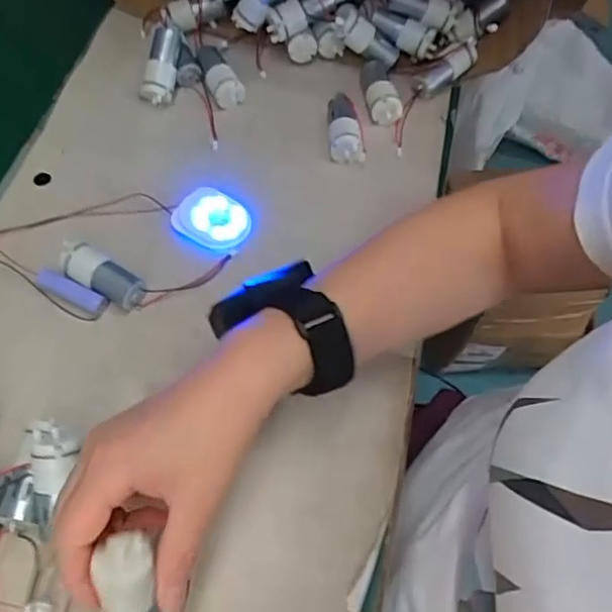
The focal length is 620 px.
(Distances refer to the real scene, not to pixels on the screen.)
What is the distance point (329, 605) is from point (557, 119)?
144.9 centimetres

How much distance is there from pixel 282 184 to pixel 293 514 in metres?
0.28

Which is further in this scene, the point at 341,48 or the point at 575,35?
the point at 575,35

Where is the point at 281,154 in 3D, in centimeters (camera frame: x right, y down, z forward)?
(-2.1, -12.7, 51.8)

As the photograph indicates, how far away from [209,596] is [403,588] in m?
0.12

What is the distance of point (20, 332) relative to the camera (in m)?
0.42

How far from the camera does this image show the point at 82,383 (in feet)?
1.34

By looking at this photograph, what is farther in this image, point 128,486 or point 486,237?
point 486,237

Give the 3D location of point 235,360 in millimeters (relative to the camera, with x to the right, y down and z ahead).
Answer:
(-36, 28, 315)

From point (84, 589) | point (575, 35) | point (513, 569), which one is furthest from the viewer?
point (575, 35)

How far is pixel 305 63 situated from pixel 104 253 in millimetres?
276

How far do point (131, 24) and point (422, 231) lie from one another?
1.284 feet

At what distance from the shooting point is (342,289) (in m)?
0.38

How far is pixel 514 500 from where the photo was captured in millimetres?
241

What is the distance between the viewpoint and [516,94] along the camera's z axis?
4.487 feet

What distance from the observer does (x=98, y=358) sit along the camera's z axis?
417 mm

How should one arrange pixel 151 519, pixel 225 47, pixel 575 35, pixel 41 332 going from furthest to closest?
pixel 575 35, pixel 225 47, pixel 41 332, pixel 151 519

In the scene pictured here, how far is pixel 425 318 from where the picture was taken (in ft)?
1.25

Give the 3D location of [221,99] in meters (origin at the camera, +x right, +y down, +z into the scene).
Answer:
(-0.074, -0.181, 0.542)

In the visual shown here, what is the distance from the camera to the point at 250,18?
54.9 cm

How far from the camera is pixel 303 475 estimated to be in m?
0.38

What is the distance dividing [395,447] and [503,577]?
0.16m

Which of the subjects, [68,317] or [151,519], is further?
[68,317]
